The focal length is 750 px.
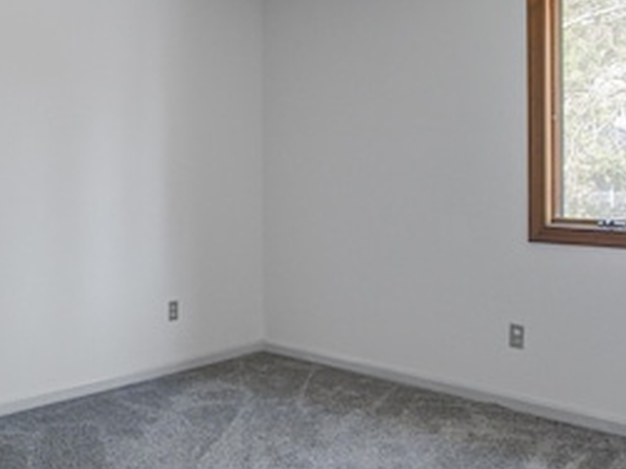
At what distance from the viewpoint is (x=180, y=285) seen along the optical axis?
15.0 feet

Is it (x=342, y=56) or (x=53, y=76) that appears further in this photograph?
(x=342, y=56)

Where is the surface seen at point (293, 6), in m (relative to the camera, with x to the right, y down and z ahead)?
(-0.14, -1.48, 4.75)

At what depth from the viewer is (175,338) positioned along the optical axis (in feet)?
14.9

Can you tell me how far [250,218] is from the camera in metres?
4.97

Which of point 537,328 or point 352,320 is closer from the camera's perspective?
point 537,328

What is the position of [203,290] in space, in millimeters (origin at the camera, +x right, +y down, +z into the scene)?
(-698, 340, 4692)

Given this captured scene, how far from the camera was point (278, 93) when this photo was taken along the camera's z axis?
4880 millimetres

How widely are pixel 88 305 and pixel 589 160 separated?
8.75ft

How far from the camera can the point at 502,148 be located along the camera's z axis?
3874 millimetres

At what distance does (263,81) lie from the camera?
4961 millimetres

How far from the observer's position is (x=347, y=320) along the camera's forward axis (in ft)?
15.2

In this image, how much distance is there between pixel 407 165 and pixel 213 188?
125 centimetres

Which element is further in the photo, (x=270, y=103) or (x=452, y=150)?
(x=270, y=103)

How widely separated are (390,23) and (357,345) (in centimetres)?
189

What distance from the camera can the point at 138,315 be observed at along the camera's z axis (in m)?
4.31

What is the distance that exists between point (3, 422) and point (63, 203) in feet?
3.68

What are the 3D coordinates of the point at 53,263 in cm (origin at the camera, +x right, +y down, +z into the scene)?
(-137, 15, 387)

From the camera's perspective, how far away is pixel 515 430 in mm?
3626

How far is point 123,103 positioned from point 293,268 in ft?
5.02

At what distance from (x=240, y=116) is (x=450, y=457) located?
2.54 metres
